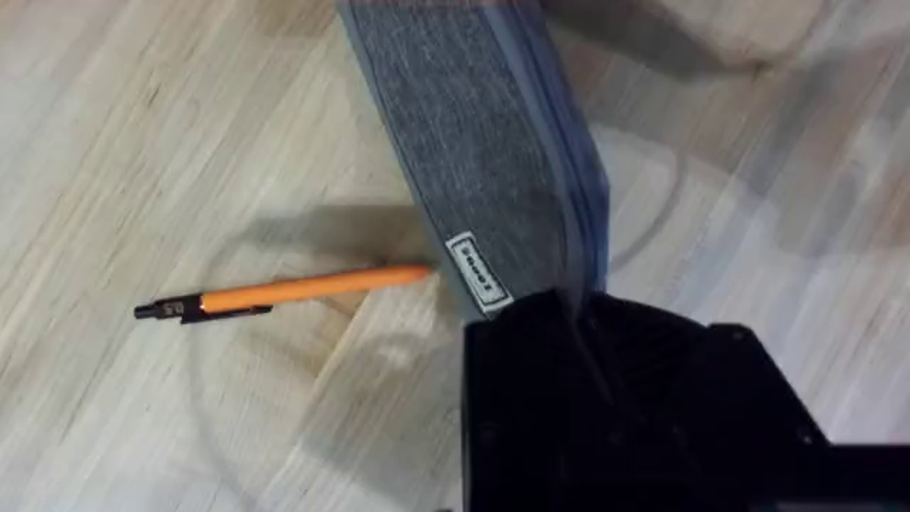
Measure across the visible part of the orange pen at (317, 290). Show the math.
Actual size ≈ 14.5 cm
Edges: (136, 317), (426, 275)
Size in the image = sqrt((426 - 136)^2 + (317 - 275)^2) = 293 px
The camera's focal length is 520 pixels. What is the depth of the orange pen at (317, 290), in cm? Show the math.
Distance from the camera = focal length * actual size / size in the image = 520 * 14.5 / 293 = 25.7 cm
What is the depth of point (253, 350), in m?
0.266
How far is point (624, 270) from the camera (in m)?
0.282
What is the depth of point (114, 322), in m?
0.261
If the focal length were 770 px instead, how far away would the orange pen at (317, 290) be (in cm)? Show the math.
Distance from the camera = focal length * actual size / size in the image = 770 * 14.5 / 293 = 38.1 cm
